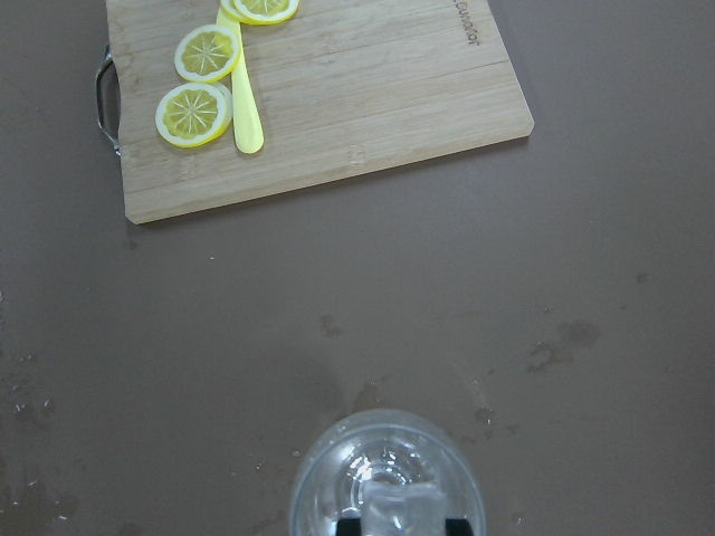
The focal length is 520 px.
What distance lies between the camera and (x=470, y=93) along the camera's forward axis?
0.420 metres

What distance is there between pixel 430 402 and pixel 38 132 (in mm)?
399

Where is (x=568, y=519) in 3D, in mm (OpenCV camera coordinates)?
(136, 165, 336)

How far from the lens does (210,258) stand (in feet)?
1.324

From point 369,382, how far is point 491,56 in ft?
0.932

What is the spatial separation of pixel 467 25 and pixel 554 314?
25.4 centimetres

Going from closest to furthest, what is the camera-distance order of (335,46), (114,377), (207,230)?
(114,377) < (207,230) < (335,46)

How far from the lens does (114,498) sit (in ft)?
1.156

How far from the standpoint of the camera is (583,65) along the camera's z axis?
17.41 inches

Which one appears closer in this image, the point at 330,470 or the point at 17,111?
the point at 330,470

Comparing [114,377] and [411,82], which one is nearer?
[114,377]

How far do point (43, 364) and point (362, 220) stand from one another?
26.3 cm

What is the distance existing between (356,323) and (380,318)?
18 mm

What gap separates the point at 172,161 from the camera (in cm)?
41.1

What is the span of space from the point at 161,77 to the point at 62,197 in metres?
0.129

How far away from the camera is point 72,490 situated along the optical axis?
35.5 centimetres

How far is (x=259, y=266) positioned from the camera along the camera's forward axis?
15.74 inches

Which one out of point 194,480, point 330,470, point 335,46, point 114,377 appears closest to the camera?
point 330,470

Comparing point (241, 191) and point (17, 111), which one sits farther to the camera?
point (17, 111)

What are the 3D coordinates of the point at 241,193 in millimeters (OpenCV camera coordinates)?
(-92, -57, 406)

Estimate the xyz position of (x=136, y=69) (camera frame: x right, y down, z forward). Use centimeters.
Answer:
(-18.9, -16.8, 44.0)

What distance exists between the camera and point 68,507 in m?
0.352

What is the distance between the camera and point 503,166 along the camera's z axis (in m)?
0.416
